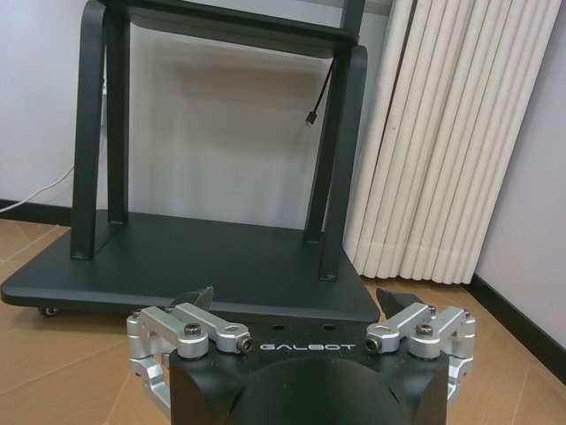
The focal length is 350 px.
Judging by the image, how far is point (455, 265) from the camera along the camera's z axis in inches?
37.98

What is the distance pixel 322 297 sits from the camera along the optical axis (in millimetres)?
708

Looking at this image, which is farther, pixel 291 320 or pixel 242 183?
pixel 242 183

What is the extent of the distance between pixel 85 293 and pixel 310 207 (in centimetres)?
56.6

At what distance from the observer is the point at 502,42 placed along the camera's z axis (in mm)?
788

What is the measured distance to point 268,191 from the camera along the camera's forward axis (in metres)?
1.036

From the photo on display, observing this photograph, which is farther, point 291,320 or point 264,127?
point 264,127

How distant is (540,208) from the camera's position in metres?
0.806

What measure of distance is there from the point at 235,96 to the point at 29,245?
67.0 cm

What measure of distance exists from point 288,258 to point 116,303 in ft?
1.319

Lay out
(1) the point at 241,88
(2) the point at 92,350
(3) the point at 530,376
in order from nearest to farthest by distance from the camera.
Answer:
(2) the point at 92,350
(3) the point at 530,376
(1) the point at 241,88

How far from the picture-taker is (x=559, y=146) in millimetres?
773

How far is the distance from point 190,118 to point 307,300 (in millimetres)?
594

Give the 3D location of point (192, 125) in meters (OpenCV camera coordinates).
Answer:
(-0.239, -0.251, 0.962)

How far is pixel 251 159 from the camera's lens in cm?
100.3

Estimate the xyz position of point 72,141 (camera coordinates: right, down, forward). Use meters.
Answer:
(-0.564, -0.204, 0.946)

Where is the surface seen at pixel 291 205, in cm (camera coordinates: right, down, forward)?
(4.0, -2.9, 105.3)

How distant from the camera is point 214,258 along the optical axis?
0.797 meters

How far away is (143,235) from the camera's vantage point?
0.859 metres

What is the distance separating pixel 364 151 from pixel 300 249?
0.299 m

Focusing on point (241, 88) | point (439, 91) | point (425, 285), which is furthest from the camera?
point (425, 285)

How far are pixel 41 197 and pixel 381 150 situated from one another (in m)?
0.970
